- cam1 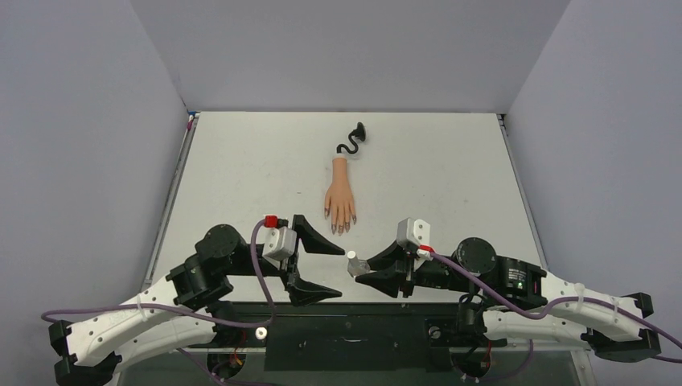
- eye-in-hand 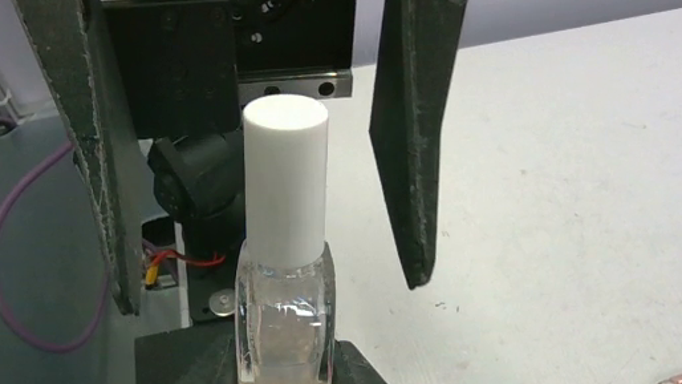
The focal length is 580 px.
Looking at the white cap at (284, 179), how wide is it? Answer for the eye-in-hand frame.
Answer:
about 0.015 m
